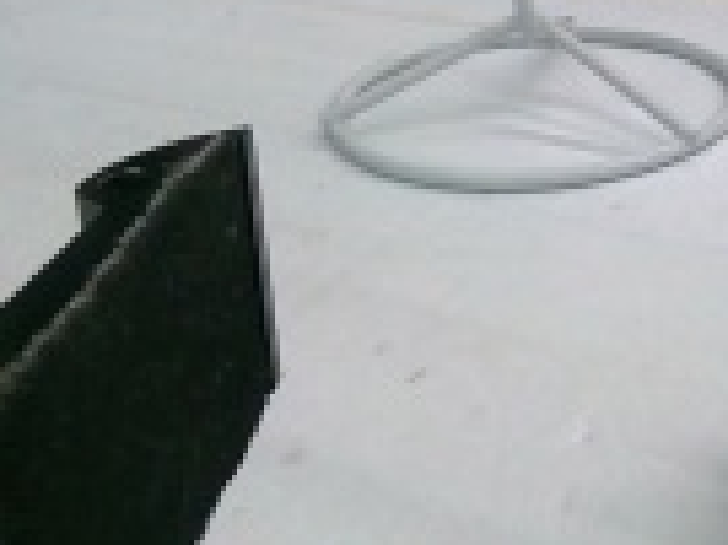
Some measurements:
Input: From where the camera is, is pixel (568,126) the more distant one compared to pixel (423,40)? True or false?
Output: false
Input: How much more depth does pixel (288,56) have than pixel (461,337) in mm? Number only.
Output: 196
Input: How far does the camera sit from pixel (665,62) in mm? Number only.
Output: 407
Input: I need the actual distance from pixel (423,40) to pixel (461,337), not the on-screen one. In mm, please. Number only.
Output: 224
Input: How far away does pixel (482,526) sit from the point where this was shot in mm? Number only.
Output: 212
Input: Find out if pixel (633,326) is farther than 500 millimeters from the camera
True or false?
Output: false
